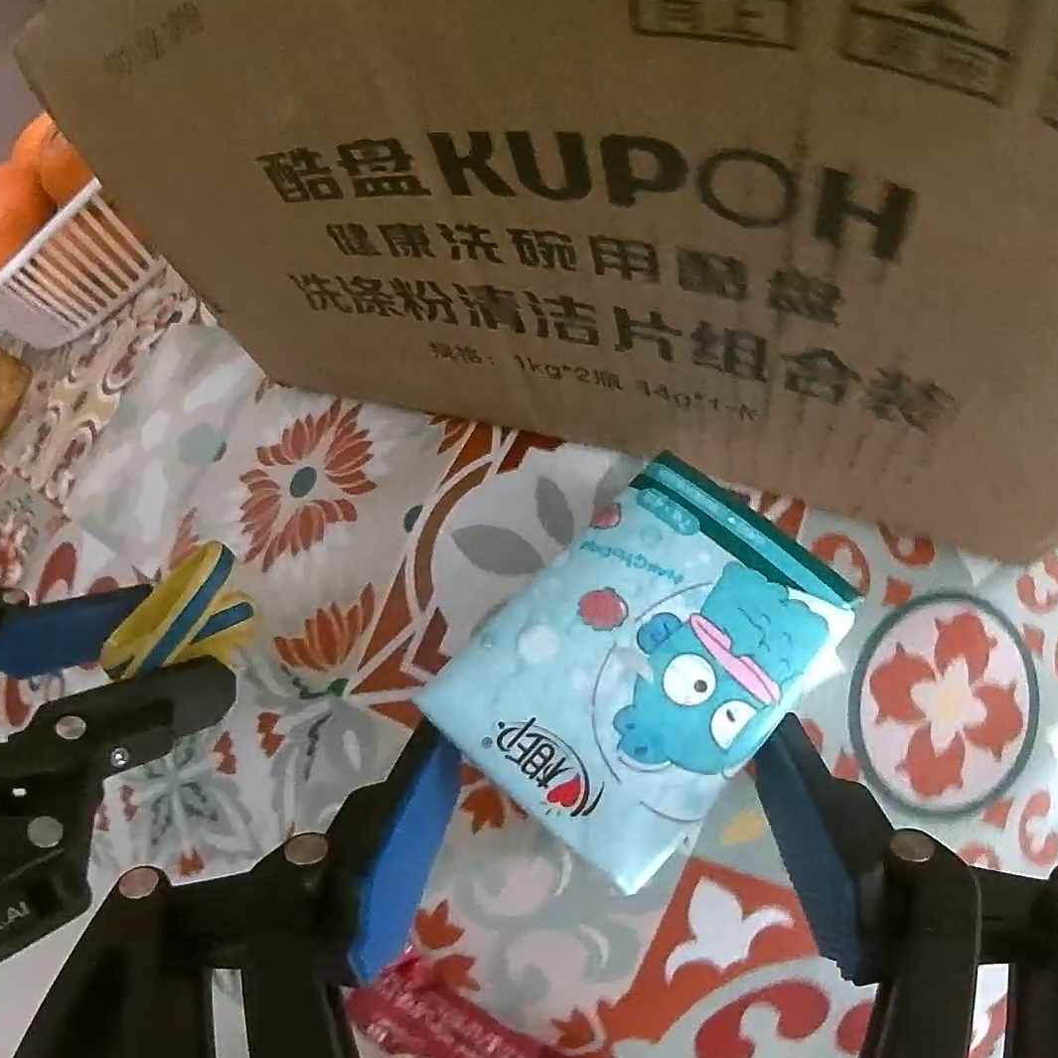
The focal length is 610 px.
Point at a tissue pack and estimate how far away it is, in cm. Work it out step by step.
Position in the image: (646, 680)
Edge pixels: (520, 803), (770, 525)
Span in the image = sqrt((770 - 520)^2 + (803 - 525)^2) = 374 px
Actual span ≈ 6.2 cm
Depth = focal length * actual span / span in the image = 610 * 6.2 / 374 = 10.1 cm
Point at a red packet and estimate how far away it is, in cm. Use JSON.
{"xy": [486, 1048], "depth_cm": 9.5}
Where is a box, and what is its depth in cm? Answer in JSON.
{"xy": [646, 182], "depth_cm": 6.7}
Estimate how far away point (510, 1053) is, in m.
0.096
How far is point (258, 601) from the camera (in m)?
0.155
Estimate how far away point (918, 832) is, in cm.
7.1
